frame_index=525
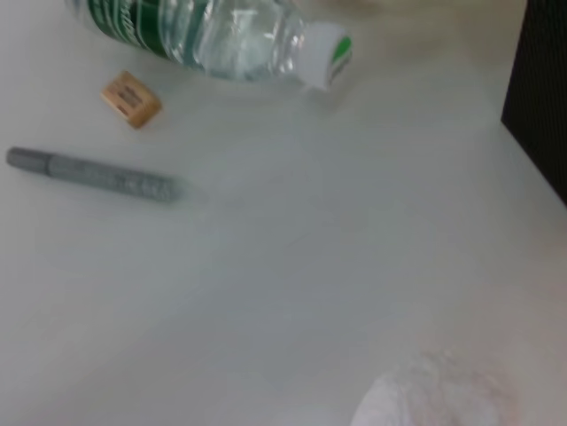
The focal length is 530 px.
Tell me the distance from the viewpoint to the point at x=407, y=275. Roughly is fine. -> 10 inches
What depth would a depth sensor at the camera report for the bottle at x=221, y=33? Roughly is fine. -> 11 inches
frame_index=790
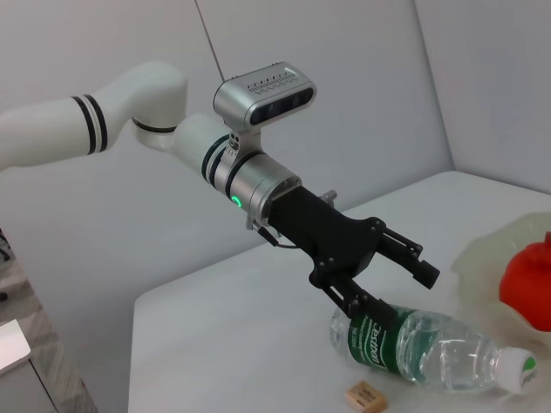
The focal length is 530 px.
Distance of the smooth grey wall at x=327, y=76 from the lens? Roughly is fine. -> 35 inches
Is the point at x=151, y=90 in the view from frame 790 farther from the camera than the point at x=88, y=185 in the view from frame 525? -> yes
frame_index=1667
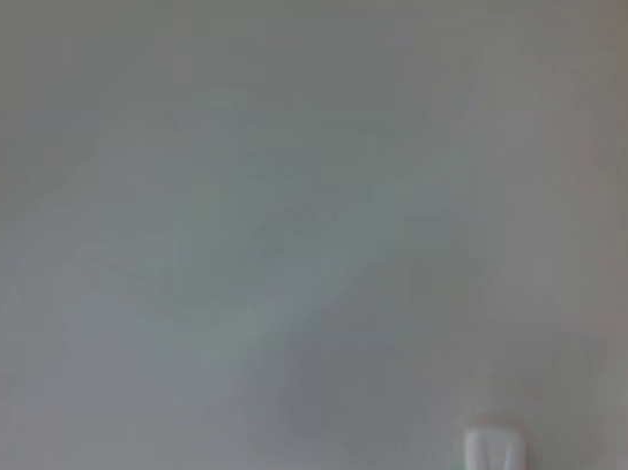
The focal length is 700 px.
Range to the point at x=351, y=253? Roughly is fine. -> 8 inches
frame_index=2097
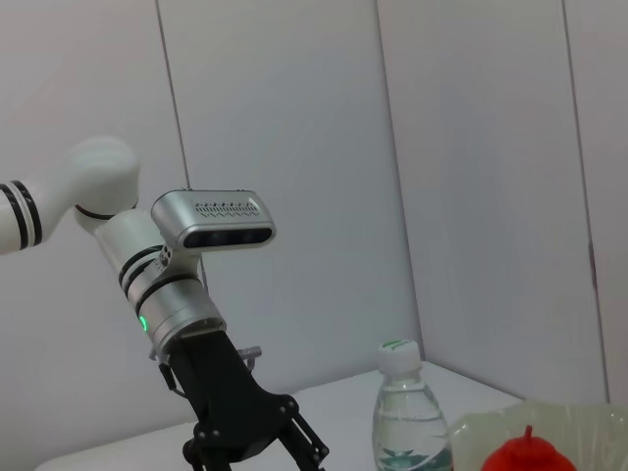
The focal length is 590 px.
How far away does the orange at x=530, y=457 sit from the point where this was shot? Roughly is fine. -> 19 inches
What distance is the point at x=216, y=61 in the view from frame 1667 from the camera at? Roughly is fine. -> 8 inches
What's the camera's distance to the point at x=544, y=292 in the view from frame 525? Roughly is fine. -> 9 inches
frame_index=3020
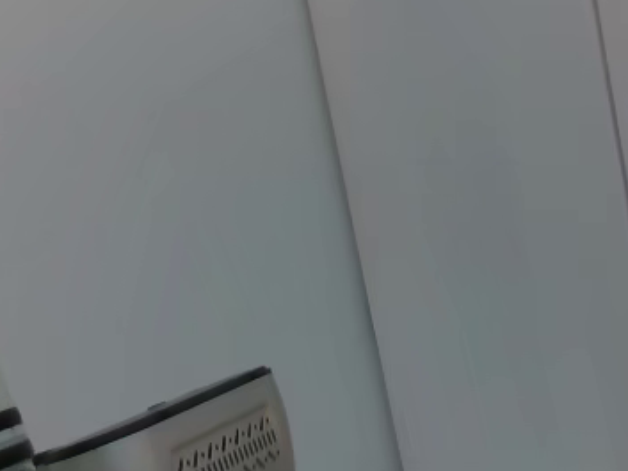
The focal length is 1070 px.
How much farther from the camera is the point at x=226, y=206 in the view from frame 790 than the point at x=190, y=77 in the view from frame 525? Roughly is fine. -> 22 inches
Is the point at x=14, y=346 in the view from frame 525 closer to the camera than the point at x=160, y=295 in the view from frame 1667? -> no
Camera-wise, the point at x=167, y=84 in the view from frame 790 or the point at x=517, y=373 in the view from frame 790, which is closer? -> the point at x=517, y=373 in the view from frame 790
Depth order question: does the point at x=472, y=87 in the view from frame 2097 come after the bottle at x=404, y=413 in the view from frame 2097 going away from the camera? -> yes
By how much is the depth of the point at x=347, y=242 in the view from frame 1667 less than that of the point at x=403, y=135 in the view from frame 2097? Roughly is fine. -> 29 inches
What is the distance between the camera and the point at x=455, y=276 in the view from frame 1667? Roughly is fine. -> 8 inches
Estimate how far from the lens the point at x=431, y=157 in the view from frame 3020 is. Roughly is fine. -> 34 inches
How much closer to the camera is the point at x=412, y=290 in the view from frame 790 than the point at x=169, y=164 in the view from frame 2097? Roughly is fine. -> 10 inches
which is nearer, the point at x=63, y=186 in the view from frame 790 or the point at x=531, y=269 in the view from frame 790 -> the point at x=531, y=269 in the view from frame 790
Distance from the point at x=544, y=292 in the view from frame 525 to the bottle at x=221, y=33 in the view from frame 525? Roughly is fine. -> 8 inches
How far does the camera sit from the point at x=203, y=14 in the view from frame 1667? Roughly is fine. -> 8 inches
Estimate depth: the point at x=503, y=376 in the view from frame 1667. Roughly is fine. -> 8 inches
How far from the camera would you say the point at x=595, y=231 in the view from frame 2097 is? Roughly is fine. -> 24 inches
